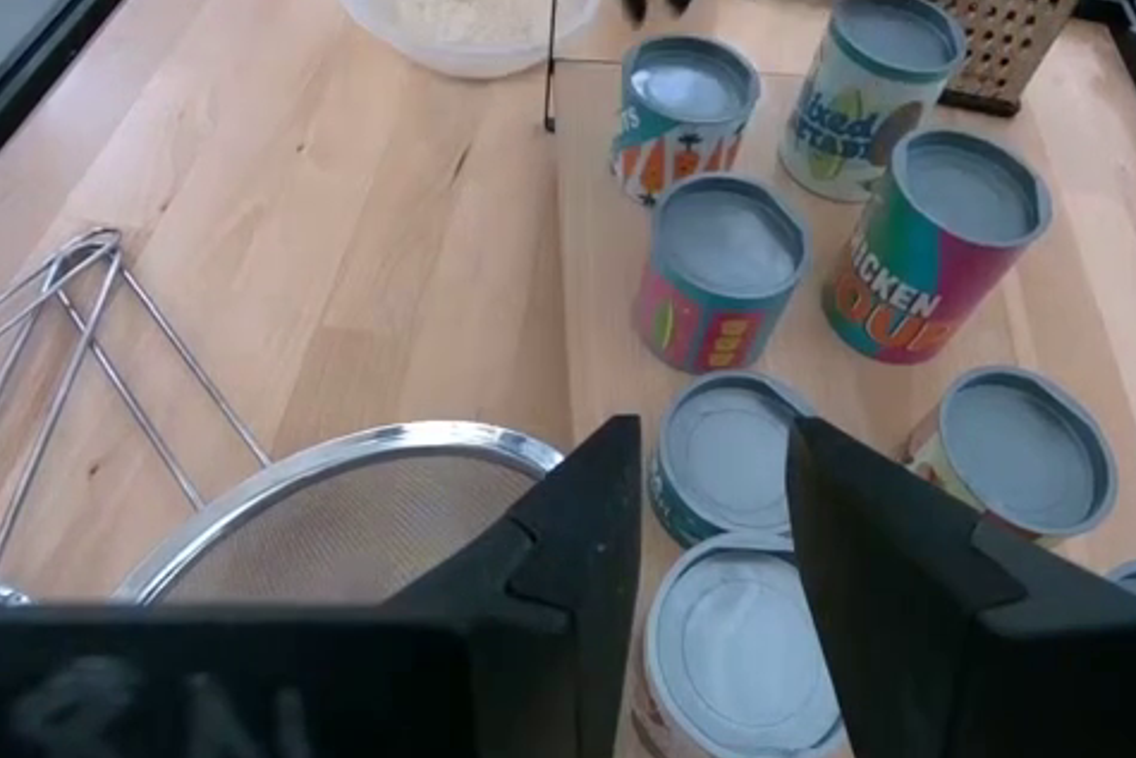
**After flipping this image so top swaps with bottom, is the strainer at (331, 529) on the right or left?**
Left

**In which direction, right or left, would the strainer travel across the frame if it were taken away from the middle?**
Left

